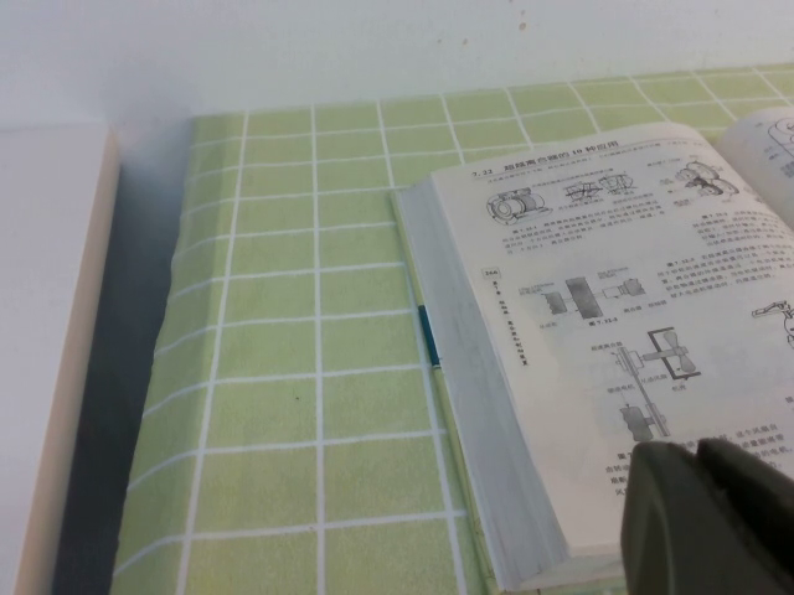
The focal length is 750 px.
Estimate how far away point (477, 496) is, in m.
0.286
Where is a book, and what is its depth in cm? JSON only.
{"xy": [602, 278], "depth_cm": 36.2}
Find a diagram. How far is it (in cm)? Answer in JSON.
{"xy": [511, 207], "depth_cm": 42.3}
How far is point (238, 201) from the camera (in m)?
0.482
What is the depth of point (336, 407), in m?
0.336
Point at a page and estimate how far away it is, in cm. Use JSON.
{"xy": [757, 145], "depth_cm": 44.5}
